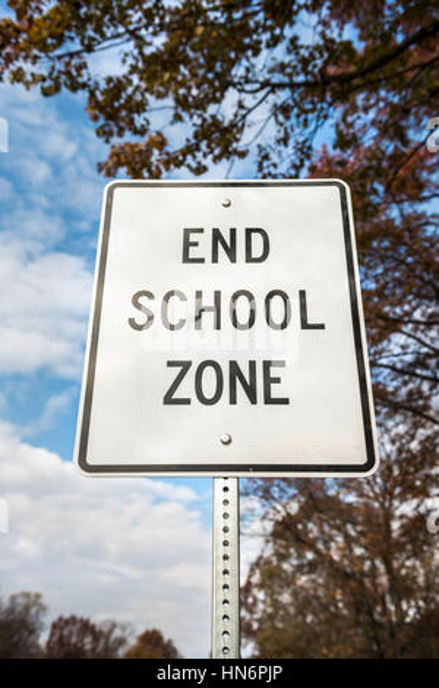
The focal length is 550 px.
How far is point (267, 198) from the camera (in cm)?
159.9
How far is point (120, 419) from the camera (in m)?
1.31
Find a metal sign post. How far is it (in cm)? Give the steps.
Position in the image: (226, 570)
Endpoints: (226, 477), (226, 657)
Size in the image = 657 − 477 = 180 px
Physical size ≈ 38.0 cm
Distance from the camera = focal length × physical size ÷ size in the image = 550 × 38.0 ÷ 180 = 116.1 cm
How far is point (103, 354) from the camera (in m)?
1.37
